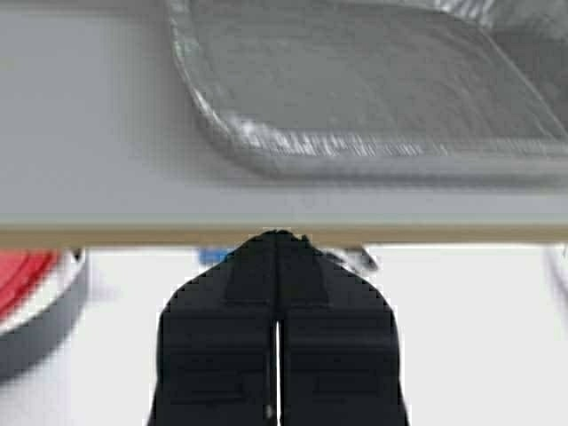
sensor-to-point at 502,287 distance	781 millimeters
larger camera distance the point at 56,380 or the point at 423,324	the point at 423,324
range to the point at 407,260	770 millimeters
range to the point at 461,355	691 millimeters
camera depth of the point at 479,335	717 millimeters
